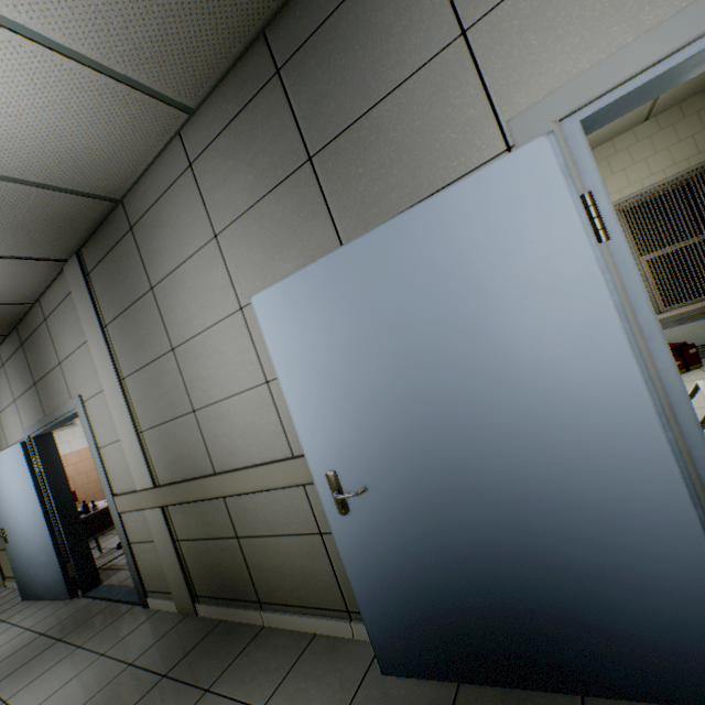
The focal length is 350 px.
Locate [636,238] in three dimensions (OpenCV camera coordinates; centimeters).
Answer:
(396, -159, 492)

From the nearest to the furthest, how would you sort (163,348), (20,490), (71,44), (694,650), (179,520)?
(694,650) → (71,44) → (163,348) → (179,520) → (20,490)

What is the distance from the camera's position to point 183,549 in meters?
2.98

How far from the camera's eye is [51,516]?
438cm

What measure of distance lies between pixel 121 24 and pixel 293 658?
3.40 meters

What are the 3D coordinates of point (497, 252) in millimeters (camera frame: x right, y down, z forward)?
(536, -369, 1305)

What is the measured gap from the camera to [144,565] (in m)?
3.38

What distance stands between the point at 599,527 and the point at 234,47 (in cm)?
273

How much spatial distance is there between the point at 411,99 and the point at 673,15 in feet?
2.75

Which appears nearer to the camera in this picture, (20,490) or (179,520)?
(179,520)

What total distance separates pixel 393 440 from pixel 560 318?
821mm

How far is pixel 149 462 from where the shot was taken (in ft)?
9.98

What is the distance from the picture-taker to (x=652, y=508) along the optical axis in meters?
1.19

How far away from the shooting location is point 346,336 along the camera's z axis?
1621 mm

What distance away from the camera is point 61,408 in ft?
12.4

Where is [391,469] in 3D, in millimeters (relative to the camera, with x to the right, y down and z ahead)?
(178, 534, 1604)

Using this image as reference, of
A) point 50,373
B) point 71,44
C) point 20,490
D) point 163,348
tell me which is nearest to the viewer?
point 71,44

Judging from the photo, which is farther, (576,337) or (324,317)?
(324,317)

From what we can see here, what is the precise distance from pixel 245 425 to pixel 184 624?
1974mm

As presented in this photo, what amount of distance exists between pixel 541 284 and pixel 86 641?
15.3ft

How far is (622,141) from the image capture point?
4941mm

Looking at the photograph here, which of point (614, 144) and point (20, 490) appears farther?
point (614, 144)

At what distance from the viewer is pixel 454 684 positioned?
5.31ft
